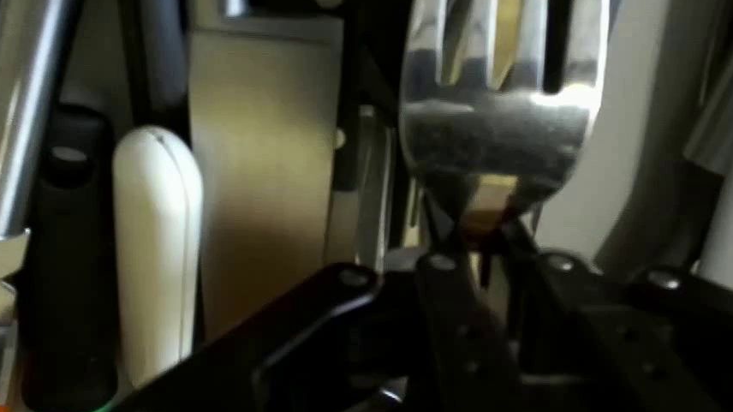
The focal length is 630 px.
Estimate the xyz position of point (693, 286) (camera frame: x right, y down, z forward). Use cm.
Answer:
(6.1, 1.5, 12.0)

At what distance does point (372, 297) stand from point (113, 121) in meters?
0.096

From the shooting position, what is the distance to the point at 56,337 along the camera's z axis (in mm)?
197

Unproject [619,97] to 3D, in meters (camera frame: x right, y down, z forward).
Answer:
(0.080, -0.035, 0.200)

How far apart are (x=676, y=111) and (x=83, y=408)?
22.0 cm

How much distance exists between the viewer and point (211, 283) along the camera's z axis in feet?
0.633

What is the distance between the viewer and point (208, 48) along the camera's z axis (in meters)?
0.146

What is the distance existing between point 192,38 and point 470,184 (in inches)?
2.87

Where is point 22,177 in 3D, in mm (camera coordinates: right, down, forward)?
(-88, -7, 159)

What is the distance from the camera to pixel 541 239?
23.2cm

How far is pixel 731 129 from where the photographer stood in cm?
18.3

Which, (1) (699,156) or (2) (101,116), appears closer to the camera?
(2) (101,116)

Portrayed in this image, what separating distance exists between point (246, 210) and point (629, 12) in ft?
0.412

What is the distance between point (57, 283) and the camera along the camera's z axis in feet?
0.613

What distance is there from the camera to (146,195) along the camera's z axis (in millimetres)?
159

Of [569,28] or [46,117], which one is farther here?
[46,117]

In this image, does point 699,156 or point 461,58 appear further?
point 699,156

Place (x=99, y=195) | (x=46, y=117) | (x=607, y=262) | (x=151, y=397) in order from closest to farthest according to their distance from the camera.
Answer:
1. (x=151, y=397)
2. (x=46, y=117)
3. (x=99, y=195)
4. (x=607, y=262)

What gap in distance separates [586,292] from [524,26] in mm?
54

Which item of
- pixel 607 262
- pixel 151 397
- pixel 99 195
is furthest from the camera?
pixel 607 262

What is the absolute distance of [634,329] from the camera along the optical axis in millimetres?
100

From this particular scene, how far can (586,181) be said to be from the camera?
21.8 centimetres
